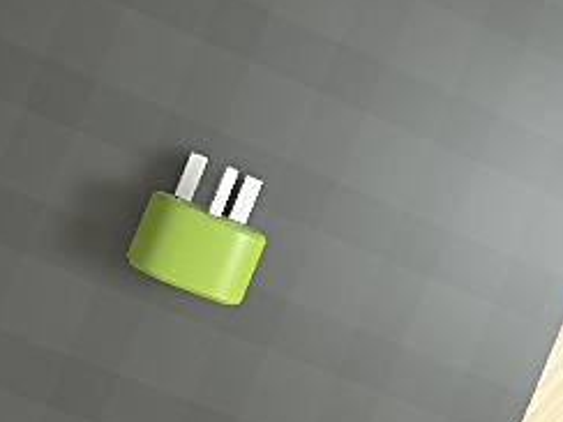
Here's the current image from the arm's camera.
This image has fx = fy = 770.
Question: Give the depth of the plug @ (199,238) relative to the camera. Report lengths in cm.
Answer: Depth: 25.7 cm.

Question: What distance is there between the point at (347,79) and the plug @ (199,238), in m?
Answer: Around 0.089 m.

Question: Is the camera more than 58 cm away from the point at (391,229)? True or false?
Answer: false

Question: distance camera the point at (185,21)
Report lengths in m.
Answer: Its depth is about 0.283 m.

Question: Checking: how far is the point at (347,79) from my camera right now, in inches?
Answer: Roughly 11.7 in.

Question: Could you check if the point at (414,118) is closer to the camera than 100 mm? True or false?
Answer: false

